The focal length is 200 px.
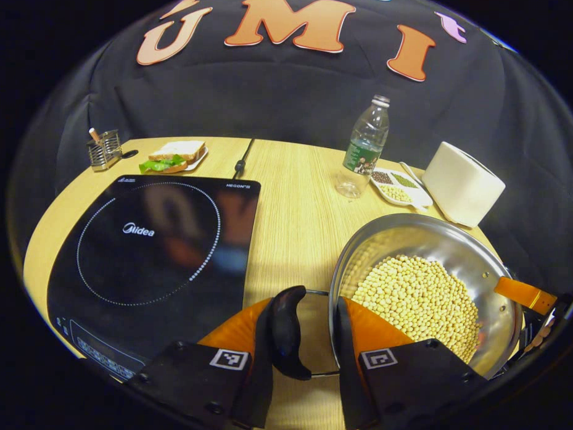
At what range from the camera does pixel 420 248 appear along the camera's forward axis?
187mm

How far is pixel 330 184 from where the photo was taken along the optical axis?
0.39m

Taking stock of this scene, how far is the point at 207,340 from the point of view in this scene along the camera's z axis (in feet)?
0.25

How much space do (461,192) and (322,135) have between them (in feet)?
1.50

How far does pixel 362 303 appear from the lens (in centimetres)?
15.2

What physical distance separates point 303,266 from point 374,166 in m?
0.21

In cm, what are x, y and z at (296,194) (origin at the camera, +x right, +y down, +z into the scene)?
(1.7, -4.2, 34.6)

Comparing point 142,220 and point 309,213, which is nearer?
point 142,220

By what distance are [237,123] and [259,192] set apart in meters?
0.44

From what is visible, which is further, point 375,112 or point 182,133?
point 182,133

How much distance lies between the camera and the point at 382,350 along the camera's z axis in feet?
0.19

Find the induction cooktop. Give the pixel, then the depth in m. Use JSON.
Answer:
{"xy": [153, 250], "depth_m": 0.152}

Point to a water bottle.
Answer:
[362, 148]

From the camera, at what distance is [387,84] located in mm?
425

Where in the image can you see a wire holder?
[104, 150]

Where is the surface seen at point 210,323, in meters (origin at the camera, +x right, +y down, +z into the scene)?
(-0.055, 0.085, 0.110)

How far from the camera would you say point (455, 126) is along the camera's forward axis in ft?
1.51

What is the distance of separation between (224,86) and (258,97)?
0.12 m

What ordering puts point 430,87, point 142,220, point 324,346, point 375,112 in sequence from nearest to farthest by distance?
point 324,346 < point 142,220 < point 375,112 < point 430,87

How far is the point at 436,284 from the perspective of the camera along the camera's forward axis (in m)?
0.16

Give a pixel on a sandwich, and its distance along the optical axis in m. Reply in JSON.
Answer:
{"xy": [174, 158], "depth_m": 0.329}

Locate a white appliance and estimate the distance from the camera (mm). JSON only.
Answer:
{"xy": [462, 183], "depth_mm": 270}
